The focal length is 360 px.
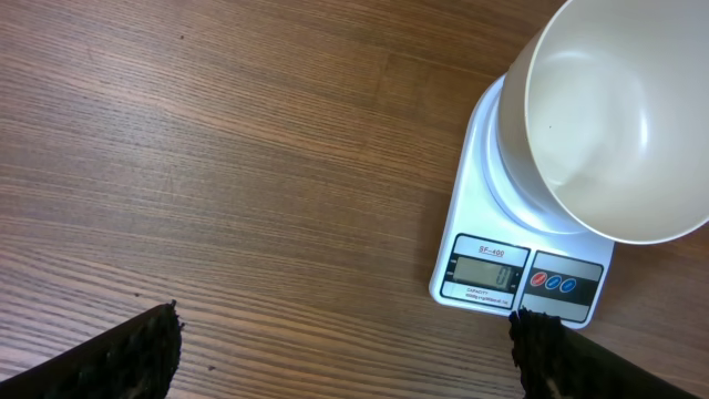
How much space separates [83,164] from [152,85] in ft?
0.257

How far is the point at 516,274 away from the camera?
30.1cm

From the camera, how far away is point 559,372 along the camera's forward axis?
0.262ft

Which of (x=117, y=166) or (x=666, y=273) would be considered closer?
(x=117, y=166)

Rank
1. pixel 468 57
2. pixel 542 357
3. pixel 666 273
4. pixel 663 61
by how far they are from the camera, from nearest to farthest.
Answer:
pixel 542 357 → pixel 663 61 → pixel 468 57 → pixel 666 273

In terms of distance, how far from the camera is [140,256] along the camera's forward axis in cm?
27.6

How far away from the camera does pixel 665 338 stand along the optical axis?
348 millimetres

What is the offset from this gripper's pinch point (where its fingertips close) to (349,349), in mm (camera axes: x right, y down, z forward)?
(-5, 92, 207)

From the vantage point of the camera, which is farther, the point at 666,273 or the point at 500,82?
the point at 666,273

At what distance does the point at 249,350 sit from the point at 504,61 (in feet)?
1.077

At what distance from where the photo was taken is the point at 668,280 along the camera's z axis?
34.6cm

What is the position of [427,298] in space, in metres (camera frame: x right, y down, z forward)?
(0.061, 0.085, 0.311)

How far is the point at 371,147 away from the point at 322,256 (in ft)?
0.323

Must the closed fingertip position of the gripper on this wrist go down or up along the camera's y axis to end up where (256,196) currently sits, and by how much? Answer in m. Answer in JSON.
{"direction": "up", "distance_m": 0.037}

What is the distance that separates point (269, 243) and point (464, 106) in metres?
0.202

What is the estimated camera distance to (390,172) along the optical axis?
0.303m

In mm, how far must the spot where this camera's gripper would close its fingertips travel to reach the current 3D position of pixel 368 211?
208

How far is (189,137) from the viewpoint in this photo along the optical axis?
279 millimetres

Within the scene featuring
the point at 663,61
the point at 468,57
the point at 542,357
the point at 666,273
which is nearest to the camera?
the point at 542,357

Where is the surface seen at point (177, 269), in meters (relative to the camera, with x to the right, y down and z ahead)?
(-0.140, 0.054, 0.280)

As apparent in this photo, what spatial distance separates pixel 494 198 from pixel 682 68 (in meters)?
0.151

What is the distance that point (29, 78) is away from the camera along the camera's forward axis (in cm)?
26.2

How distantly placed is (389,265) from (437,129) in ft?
0.404

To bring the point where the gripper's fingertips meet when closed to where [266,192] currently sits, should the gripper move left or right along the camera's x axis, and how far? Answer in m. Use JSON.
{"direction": "left", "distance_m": 0.071}

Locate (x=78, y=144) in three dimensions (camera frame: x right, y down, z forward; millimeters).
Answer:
(-210, -42, 268)

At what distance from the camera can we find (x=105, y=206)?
0.890 ft
